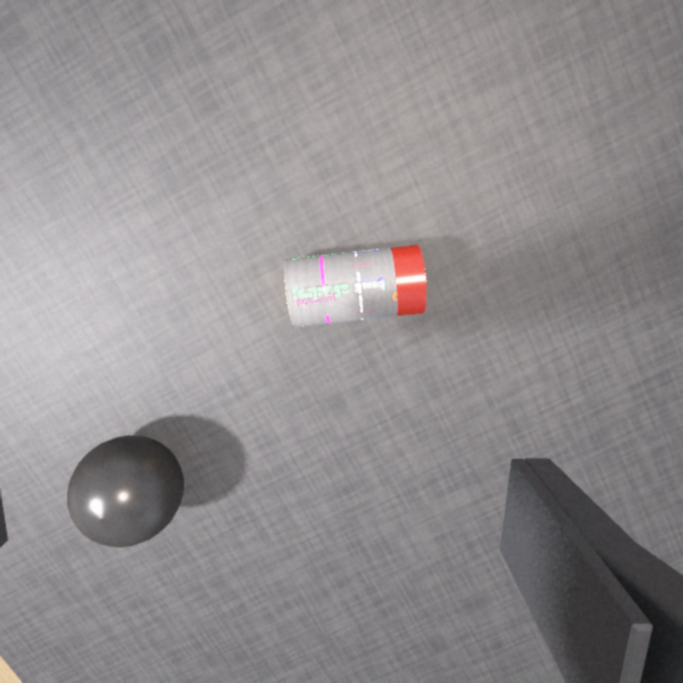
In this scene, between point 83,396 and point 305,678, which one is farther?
point 305,678

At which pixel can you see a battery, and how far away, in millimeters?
(355, 286), 174 millimeters

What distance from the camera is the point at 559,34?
0.179 meters

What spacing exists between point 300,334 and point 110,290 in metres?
0.079

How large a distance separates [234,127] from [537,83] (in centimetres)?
11.4

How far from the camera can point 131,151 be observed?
18.8 cm

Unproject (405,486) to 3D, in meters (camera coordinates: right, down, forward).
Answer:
(0.029, 0.065, 0.221)

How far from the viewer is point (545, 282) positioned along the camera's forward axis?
0.200 metres

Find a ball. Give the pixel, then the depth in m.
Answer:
[125,490], 0.178 m

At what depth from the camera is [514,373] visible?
209 millimetres

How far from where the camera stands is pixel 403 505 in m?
0.223

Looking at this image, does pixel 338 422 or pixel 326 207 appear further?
pixel 338 422

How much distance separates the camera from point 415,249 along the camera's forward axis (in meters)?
0.178

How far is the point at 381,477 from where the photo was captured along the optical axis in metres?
0.220

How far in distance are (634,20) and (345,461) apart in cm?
20.3

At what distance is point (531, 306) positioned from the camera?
0.202 m

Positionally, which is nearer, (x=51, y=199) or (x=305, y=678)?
(x=51, y=199)

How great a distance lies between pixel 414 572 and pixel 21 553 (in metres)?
0.183

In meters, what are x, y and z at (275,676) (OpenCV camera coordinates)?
(-0.033, 0.166, 0.244)
